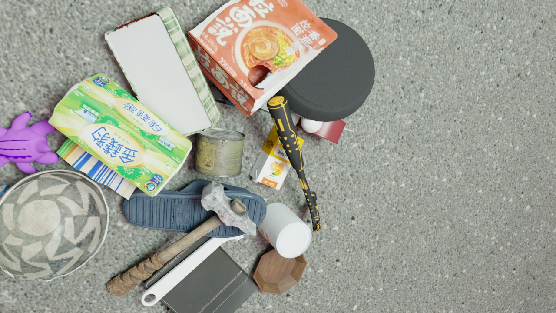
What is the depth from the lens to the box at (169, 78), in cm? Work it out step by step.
Edges: (136, 18), (191, 134)
Real size across the line of sight ≈ 21.3 cm
Size in pixels = √((191 − 136)² + (134 − 18)²) = 128 px
Focal length ≈ 400 px
Distance = focal length × real size / size in pixels = 400 × 21.3 / 128 = 66.6 cm
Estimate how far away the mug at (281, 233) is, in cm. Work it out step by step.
Edges: (266, 205), (308, 247)
Real size across the line of sight ≈ 12.4 cm
Size in pixels = √((308 − 266)² + (247 − 205)²) = 59 px
Distance = focal length × real size / size in pixels = 400 × 12.4 / 59 = 84.1 cm
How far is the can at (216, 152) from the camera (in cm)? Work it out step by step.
Edges: (194, 151), (242, 151)
Real size across the line of sight ≈ 9.0 cm
Size in pixels = 242 − 194 = 48 px
Distance = focal length × real size / size in pixels = 400 × 9.0 / 48 = 75.0 cm
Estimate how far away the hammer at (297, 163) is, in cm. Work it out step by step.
Edges: (274, 96), (316, 230)
Real size across the line of sight ≈ 27.0 cm
Size in pixels = √((316 − 274)² + (230 − 96)²) = 140 px
Distance = focal length × real size / size in pixels = 400 × 27.0 / 140 = 77.1 cm
